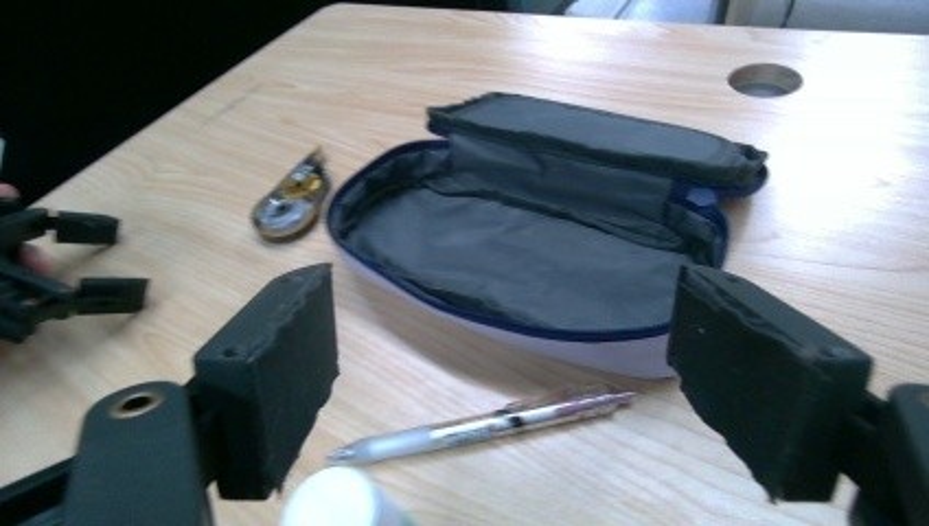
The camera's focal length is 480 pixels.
Operator: Which way should I push the silver pen at x=483, y=426 to get it closer to the small correction-tape roller at x=292, y=200: right or left, from the camera's view?
Robot: Left.
Operator: To get the silver pen at x=483, y=426 sliding toward the small correction-tape roller at x=292, y=200, which side of it do I hit, right or left, camera view?
Robot: Right.
Operator: In a camera frame with z pointing forward, is the z-offset from the small correction-tape roller at x=292, y=200 to the silver pen at x=483, y=426 negative or positive?
Robot: Negative.
